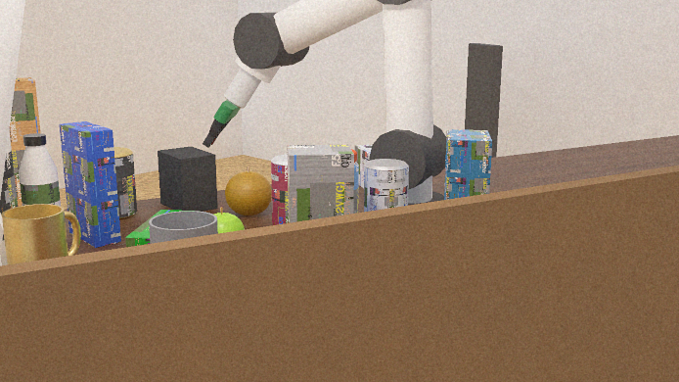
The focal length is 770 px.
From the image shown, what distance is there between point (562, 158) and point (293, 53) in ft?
2.366

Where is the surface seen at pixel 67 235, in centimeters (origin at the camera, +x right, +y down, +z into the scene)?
(-41.8, 6.9, 119.2)

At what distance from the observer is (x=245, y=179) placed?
1.268 meters

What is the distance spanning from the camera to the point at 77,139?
1115 mm

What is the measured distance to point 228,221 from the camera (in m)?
1.082

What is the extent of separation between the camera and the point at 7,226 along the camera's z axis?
0.941m

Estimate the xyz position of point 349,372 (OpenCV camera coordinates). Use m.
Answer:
(0.009, 0.153, 0.642)

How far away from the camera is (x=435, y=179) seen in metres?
1.551

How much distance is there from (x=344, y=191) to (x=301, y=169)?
2.51 inches

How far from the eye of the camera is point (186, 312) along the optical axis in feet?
1.836

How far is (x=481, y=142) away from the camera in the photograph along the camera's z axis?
3.578ft

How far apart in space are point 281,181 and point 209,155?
0.215 metres

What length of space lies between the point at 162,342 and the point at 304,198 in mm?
464

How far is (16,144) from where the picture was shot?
2615mm

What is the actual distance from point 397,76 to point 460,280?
586mm

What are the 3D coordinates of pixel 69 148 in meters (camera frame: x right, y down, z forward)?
(-0.396, -0.063, 1.142)

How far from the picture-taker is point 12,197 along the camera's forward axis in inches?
41.20

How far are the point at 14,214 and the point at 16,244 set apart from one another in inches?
2.24
